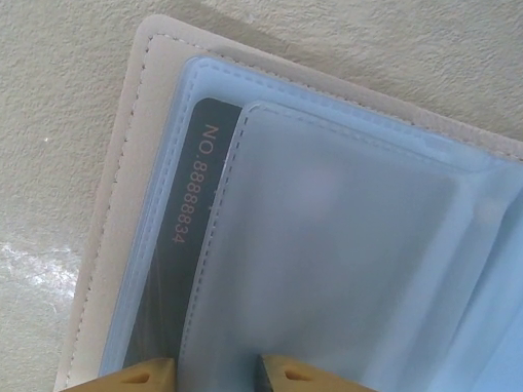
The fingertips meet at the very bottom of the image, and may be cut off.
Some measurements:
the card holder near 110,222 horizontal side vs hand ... left
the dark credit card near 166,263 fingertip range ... 2.9 cm
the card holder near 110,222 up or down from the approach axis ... up
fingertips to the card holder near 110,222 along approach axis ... 1.7 cm
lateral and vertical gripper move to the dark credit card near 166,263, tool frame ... left by 1.2 cm, up by 2.3 cm
